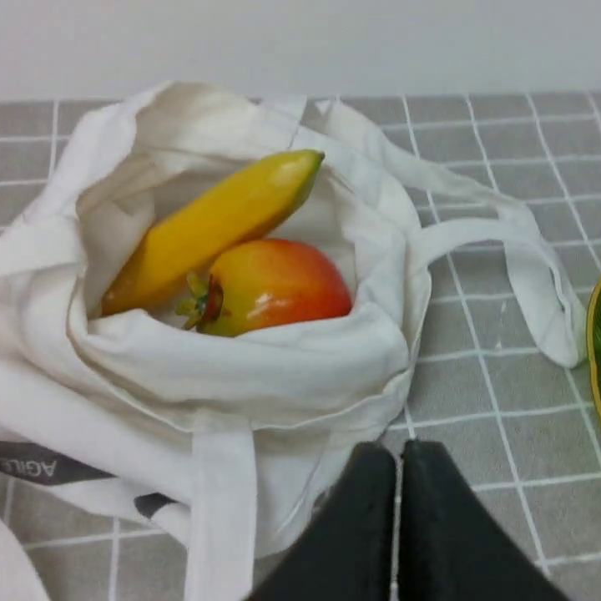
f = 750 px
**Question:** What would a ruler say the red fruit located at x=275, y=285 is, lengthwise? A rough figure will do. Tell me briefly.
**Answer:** I'd guess 7 centimetres.

